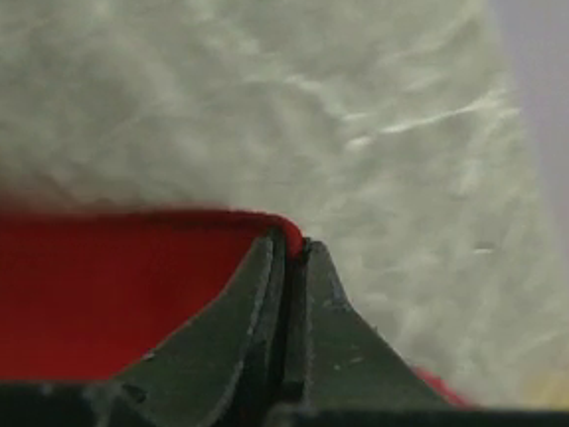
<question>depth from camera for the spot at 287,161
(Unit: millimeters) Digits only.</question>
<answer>368</answer>
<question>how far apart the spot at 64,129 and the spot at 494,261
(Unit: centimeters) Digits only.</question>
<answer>39.5</answer>
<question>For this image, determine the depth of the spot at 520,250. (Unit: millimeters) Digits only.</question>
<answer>615</answer>
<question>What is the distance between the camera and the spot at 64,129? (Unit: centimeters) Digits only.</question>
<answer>27.2</answer>
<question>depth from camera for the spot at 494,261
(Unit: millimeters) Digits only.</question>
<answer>581</answer>
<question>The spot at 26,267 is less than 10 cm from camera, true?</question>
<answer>no</answer>
